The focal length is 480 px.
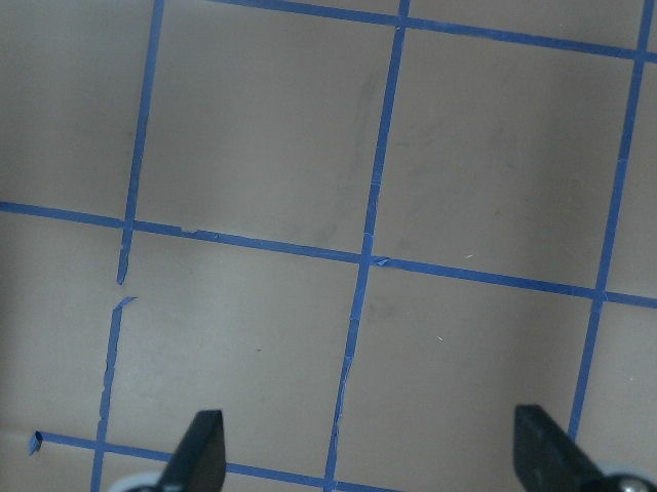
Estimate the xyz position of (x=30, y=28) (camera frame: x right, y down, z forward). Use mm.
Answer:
(-303, -222, 478)

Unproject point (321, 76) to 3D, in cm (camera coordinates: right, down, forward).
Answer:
(-0.8, -17.0, 47.1)

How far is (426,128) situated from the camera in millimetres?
471

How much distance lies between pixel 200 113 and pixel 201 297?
0.19 m

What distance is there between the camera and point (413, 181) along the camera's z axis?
474 millimetres

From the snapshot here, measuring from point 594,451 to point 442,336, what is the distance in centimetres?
19.6

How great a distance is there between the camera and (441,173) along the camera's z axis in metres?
0.47

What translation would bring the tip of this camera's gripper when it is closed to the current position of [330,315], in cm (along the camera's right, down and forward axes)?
(-1.2, 1.1, 32.4)

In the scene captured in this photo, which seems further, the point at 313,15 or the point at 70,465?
the point at 70,465

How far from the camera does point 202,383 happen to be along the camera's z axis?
0.49 metres

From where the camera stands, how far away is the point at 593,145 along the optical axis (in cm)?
46.6

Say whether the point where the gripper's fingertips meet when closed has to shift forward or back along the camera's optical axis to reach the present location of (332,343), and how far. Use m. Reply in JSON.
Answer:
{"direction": "forward", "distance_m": 0.326}

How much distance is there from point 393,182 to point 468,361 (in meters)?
0.20

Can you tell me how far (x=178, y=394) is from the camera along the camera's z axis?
19.45 inches

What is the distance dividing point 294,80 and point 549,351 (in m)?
0.37

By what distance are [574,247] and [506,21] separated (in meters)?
0.23

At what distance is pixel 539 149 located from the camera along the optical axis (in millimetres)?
469

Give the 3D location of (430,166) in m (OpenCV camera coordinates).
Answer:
(0.100, -0.081, 0.473)

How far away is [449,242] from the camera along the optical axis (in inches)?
18.77

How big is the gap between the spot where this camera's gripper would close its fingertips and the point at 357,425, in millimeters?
354

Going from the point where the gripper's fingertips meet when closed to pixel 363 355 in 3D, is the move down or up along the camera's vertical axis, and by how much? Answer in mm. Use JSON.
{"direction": "down", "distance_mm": 52}

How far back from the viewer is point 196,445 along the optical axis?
12.3cm

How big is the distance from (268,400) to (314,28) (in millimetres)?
378
